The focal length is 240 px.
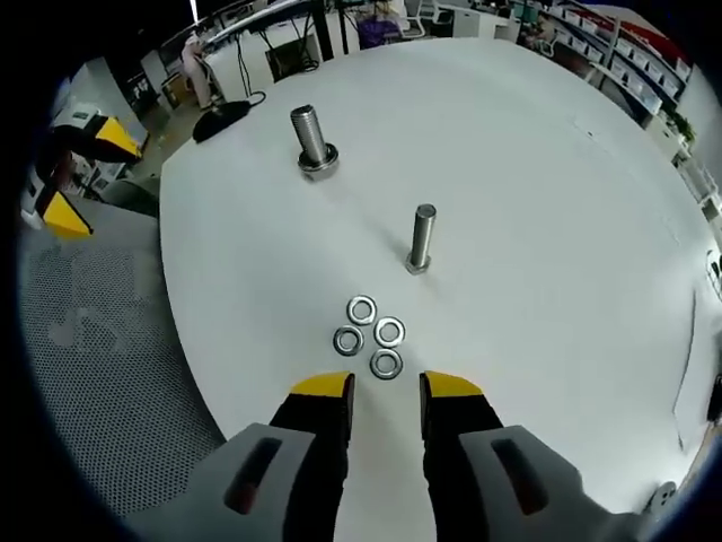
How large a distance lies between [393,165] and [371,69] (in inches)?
10.87

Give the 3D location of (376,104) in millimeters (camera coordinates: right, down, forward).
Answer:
(-2, -206, 246)

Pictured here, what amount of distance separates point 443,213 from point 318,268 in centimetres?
10.2

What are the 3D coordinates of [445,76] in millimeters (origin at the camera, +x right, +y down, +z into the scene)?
(110, -315, 281)

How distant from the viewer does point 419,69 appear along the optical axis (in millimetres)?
296

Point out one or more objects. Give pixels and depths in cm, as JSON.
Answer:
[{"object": "slim threaded stud", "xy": [421, 239], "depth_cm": 12.2}, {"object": "white table", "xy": [542, 192], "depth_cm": 17.7}, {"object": "thicker stud", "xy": [313, 141], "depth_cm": 16.4}]

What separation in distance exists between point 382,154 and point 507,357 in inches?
7.77

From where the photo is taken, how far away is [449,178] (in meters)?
0.19

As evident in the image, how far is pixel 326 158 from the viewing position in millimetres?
184

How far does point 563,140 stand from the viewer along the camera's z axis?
21.0cm

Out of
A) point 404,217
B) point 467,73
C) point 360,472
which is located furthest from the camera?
point 467,73

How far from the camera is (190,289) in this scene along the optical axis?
0.550ft

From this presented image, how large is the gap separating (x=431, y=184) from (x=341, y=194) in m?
0.08

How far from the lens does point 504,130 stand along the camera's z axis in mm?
215

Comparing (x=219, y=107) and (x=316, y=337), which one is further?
(x=219, y=107)

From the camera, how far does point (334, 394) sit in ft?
0.27

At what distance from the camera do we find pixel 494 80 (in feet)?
0.92

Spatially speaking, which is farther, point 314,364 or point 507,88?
point 507,88
